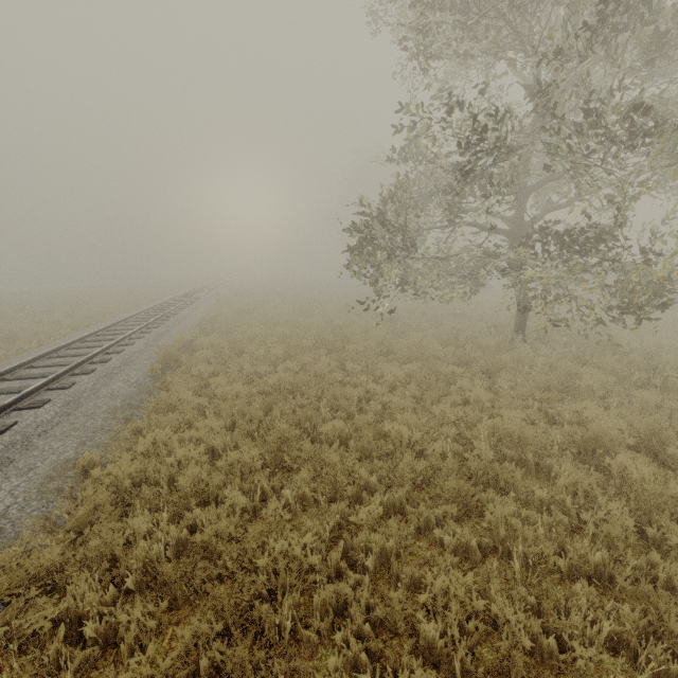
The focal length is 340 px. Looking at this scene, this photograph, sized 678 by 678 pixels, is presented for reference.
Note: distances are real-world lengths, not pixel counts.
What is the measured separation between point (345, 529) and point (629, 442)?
4.86m

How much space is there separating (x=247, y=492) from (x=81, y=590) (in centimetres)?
210

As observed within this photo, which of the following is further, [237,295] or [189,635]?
[237,295]

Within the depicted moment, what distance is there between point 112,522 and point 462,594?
413 cm

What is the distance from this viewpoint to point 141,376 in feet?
30.4

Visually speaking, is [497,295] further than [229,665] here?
Yes

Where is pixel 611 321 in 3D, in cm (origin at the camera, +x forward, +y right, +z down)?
(868, 698, -45)

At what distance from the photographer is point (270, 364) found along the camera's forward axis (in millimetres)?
10891

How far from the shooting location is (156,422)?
21.5 feet

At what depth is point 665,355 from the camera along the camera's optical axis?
10.4 meters

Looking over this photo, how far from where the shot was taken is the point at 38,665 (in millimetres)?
2912

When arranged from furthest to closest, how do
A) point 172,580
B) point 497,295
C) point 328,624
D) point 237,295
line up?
1. point 237,295
2. point 497,295
3. point 172,580
4. point 328,624

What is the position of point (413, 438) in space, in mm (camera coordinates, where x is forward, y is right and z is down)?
(5828, 1284, 1703)

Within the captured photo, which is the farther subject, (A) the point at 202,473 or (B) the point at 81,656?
(A) the point at 202,473

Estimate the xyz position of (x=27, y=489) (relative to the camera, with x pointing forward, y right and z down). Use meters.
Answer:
(4.64, -4.27, 2.07)

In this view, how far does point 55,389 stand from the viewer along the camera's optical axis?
25.6 ft

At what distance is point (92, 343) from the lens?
12.4 meters

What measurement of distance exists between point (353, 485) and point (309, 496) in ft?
2.52

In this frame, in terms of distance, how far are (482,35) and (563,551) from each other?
11.8 metres

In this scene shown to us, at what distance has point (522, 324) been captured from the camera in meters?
12.9

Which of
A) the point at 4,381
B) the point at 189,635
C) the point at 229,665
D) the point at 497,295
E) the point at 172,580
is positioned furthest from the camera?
the point at 497,295

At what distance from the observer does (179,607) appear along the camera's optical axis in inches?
140

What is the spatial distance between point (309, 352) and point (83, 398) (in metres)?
6.67
